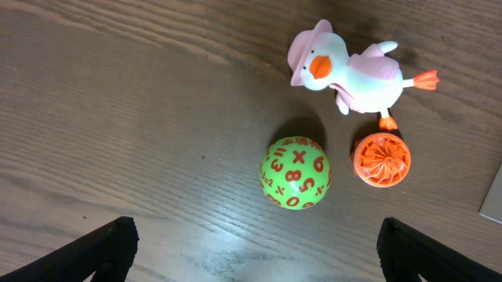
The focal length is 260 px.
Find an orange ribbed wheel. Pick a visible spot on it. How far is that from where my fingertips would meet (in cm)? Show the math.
Where the fingertips would meet: at (250, 231), depth ≈ 9.5 cm
Orange ribbed wheel: at (380, 157), depth ≈ 23.7 cm
Ahead = object depth - fingertip depth = 23.7 - 9.5 = 14.2 cm
Right of the fingertips ≈ 12.0 cm
Down from the fingertips ≈ -1.8 cm
Straight-line distance = √(ahead² + right² + down²) = √(14.2² + 12.0² + (-1.8)²) = 18.7 cm
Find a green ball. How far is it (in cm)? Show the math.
Pixel: (295, 168)
Edges: (295, 136), (295, 209)
Apparent span = 209 - 136 = 73 px
Physical span ≈ 6.2 cm
Distance from the camera = focal length · physical span / apparent span = 260 · 6.2 / 73 = 22.1 cm
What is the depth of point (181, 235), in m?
0.284
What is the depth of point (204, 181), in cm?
28.0
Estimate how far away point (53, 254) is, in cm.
6.6
